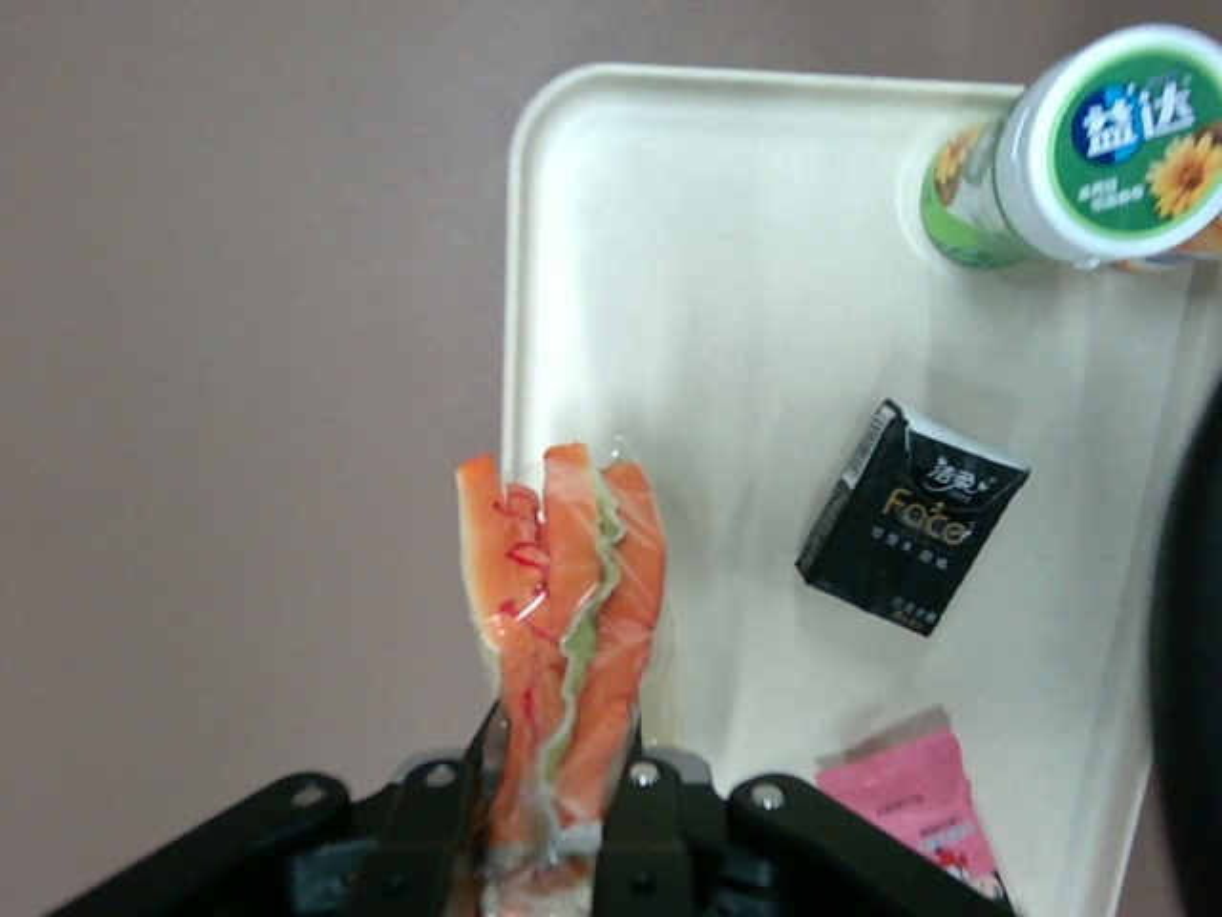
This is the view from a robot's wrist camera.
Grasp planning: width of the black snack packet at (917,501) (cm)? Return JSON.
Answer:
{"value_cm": 5}
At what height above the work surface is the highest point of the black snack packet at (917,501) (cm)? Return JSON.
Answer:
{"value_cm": 3}
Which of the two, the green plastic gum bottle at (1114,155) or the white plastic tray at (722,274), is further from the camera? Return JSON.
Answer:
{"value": "white plastic tray"}
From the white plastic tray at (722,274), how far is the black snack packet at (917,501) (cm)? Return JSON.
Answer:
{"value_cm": 11}
